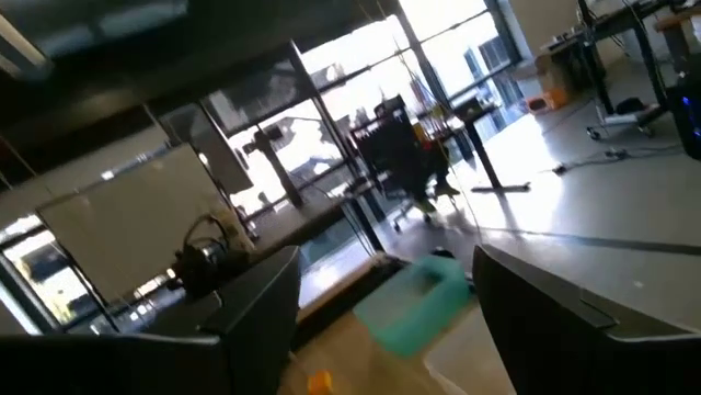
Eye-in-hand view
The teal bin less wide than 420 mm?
Yes
